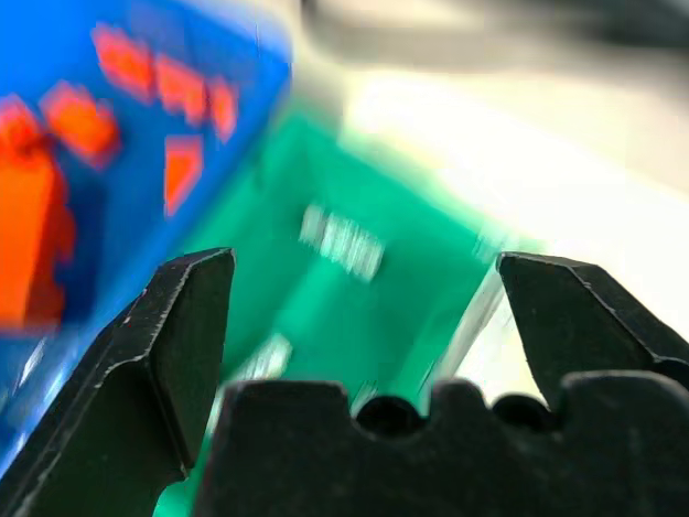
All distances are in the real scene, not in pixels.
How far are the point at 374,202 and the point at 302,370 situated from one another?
8.9 cm

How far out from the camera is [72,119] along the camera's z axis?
0.234 m

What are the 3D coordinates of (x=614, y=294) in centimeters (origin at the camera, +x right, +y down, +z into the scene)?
(4.3, 0.6, 6.9)

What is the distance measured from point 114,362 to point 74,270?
194mm

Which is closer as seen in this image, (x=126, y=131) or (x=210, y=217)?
(x=210, y=217)

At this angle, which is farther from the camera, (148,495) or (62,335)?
(62,335)

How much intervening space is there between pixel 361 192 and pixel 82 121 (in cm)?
16.1

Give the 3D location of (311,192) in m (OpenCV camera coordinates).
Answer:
(-0.016, -0.033, 0.217)

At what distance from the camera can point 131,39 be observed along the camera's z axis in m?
0.235

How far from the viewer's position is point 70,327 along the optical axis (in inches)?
8.24

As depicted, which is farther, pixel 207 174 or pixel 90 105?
pixel 90 105

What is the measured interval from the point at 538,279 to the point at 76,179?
23.8 centimetres

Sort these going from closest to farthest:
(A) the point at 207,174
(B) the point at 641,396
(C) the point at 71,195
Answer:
(B) the point at 641,396 < (A) the point at 207,174 < (C) the point at 71,195

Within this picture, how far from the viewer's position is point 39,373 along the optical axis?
202 millimetres

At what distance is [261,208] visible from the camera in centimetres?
20.0

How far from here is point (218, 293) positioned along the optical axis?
86 millimetres

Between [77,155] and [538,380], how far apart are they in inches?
9.87

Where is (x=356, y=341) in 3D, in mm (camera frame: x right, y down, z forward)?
(6, 42, 221)

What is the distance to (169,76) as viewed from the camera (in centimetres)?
23.6

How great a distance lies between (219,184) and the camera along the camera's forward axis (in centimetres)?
18.6

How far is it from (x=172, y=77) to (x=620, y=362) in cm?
24.7

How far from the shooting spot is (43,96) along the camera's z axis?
239 millimetres

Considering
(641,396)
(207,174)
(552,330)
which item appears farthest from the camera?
(207,174)
